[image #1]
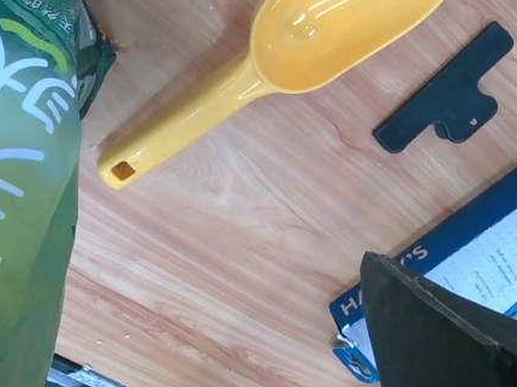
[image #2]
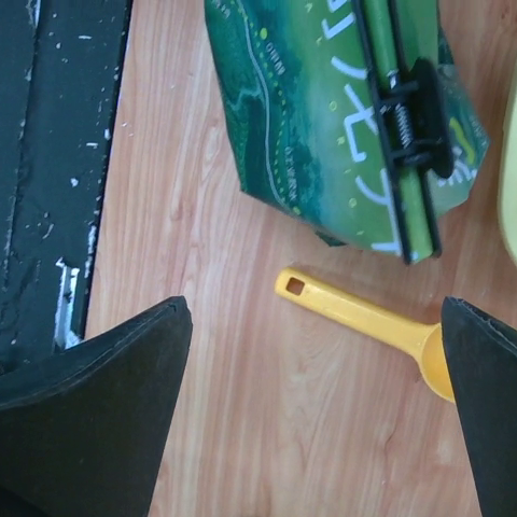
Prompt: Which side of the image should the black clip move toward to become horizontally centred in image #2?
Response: left

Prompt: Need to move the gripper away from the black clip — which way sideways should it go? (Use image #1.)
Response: left

